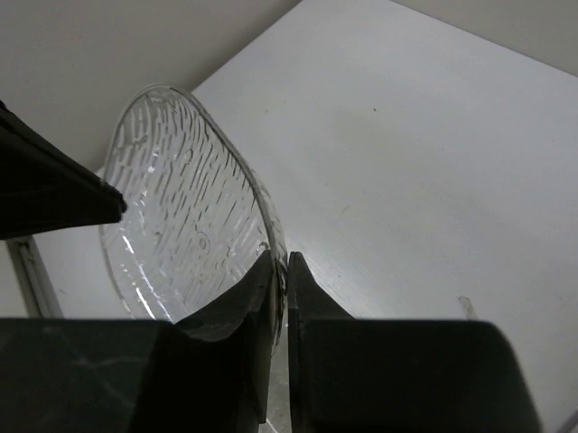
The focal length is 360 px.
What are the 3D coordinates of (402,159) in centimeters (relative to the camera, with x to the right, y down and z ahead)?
(13.3, -6.9, 44.6)

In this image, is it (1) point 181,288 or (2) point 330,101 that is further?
(2) point 330,101

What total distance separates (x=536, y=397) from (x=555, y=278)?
0.112 metres

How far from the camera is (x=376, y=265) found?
39.7 cm

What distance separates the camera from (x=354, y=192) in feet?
1.458

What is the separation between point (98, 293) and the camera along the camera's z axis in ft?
1.600

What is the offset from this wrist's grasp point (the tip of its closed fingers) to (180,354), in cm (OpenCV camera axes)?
(-0.7, -0.3, -10.9)

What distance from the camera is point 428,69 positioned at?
49.6 centimetres

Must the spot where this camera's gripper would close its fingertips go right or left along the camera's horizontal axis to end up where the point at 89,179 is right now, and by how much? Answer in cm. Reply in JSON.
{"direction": "left", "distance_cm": 11.3}

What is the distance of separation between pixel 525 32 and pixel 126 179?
1.618ft

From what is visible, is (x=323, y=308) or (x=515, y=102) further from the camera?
(x=515, y=102)

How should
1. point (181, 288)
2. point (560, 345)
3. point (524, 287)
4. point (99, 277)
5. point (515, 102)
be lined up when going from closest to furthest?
1. point (181, 288)
2. point (560, 345)
3. point (524, 287)
4. point (515, 102)
5. point (99, 277)

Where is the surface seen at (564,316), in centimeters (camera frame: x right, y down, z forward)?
(24.9, 9.5, 32.7)

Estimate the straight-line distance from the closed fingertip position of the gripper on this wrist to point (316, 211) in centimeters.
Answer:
30.1

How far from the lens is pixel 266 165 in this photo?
1.646 feet

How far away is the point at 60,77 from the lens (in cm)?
49.9

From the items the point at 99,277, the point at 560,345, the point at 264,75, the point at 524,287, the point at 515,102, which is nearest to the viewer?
the point at 560,345

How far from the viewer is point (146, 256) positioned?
213 millimetres

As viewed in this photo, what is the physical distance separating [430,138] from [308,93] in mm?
198

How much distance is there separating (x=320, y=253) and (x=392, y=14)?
41.3 cm

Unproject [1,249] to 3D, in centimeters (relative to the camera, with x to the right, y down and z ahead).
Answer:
(-48.2, 5.8, 57.1)

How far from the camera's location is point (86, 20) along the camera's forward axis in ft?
1.572

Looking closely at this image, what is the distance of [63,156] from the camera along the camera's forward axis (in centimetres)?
19.8

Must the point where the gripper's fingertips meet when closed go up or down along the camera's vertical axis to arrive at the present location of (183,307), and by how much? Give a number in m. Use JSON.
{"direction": "down", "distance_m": 0.035}

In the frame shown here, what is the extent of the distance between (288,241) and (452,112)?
0.883ft

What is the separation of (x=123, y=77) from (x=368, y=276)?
0.482 metres

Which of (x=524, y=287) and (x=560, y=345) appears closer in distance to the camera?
(x=560, y=345)
